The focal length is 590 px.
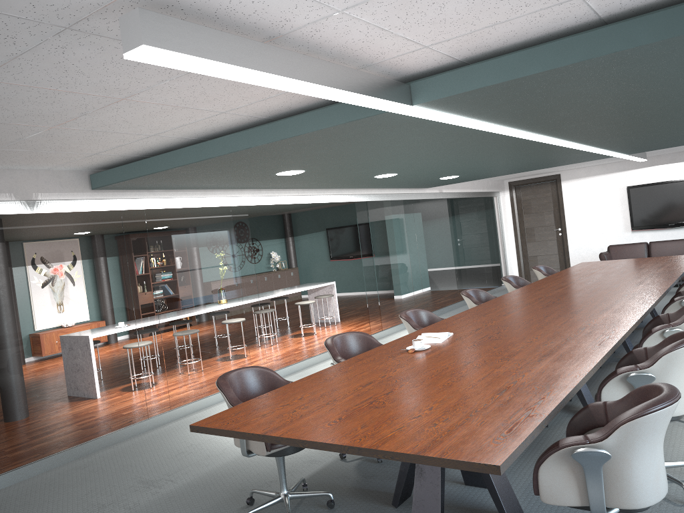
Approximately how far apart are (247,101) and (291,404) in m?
1.58

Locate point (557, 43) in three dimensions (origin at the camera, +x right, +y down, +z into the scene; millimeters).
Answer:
(925, -914, 2544)

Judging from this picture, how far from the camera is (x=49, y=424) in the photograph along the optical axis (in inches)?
172

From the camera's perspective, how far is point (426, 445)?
195cm

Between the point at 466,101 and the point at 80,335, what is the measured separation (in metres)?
3.41

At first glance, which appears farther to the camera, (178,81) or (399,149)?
(399,149)

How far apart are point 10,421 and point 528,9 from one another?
4138 millimetres

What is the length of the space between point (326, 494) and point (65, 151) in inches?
106

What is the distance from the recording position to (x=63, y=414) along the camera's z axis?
445 centimetres

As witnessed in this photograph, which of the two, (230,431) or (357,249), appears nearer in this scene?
(230,431)

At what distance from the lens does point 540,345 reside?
3.22 meters

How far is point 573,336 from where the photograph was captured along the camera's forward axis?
132 inches

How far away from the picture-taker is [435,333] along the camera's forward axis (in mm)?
3802

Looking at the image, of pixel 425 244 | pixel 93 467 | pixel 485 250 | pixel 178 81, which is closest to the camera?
pixel 178 81

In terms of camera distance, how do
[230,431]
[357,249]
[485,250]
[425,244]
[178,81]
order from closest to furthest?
[230,431] → [178,81] → [425,244] → [485,250] → [357,249]

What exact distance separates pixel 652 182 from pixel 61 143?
10082 millimetres

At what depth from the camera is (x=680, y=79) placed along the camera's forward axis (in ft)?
10.2

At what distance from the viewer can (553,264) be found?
463 inches

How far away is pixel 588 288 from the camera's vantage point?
5.29 metres

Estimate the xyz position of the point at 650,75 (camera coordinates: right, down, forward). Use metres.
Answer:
(1.54, -0.90, 2.95)

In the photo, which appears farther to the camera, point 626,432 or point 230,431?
point 230,431

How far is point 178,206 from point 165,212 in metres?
0.14

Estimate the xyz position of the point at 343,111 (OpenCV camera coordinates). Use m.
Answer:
(0.01, -0.79, 3.22)
